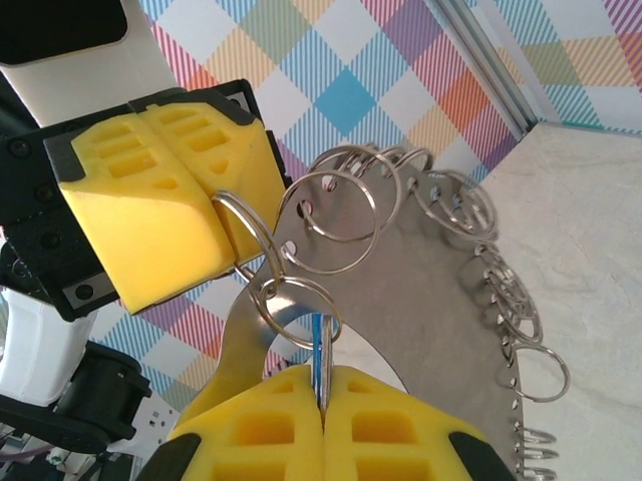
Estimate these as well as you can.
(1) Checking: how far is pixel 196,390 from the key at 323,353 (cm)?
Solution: I get 87.4cm.
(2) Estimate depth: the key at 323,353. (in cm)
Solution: It's about 8.1cm away.
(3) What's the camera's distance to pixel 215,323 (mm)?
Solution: Estimated at 809mm.
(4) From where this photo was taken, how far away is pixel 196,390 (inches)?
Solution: About 33.7in.
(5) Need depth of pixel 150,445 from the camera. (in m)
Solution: Maybe 0.445m.
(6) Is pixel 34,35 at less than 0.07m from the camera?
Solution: nope
